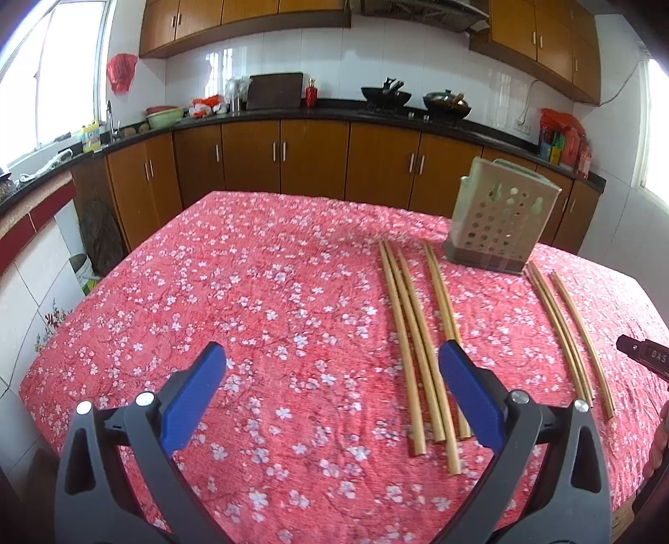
- Is the perforated metal utensil holder seen at column 497, row 218 or is the spot at column 376, row 201 the farther one from the camera?
- the spot at column 376, row 201
- Is the spot at column 407, row 88 or is the table seen at column 208, row 293 the farther one from the camera?
- the spot at column 407, row 88
- Is the spot at column 277, row 335 or is the spot at column 245, row 184 the farther one from the camera?
- the spot at column 245, row 184
- Is the spot at column 263, row 136 or is the spot at column 211, row 213 the farther one from the camera?
- the spot at column 263, row 136
- Looking at this photo, what's the depth of the spot at column 131, row 214?
- approx. 1092mm
- how far is it the perforated metal utensil holder seen at column 497, row 218 to the table seen at column 208, row 293
- approx. 344mm
